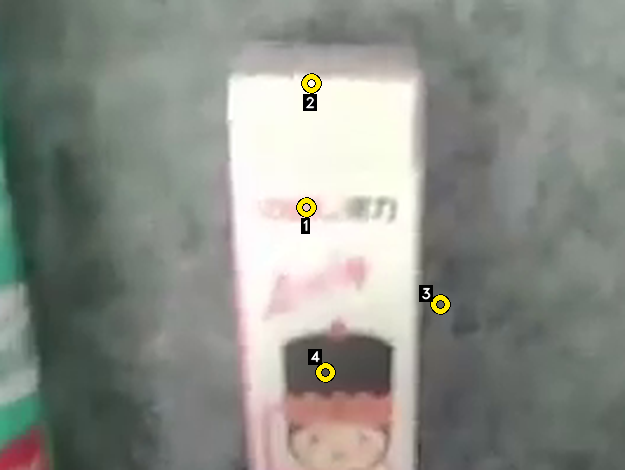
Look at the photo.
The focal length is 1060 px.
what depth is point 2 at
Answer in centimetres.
It's roughly 8.9 cm from the lens.

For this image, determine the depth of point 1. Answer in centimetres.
Roughly 9.3 cm.

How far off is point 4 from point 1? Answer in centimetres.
Just about 1.7 cm.

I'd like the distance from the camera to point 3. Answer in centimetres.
It's about 11.2 cm away.

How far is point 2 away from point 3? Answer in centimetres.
About 3.3 cm apart.

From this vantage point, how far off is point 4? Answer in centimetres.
Point 4 sits about 9.9 cm away.

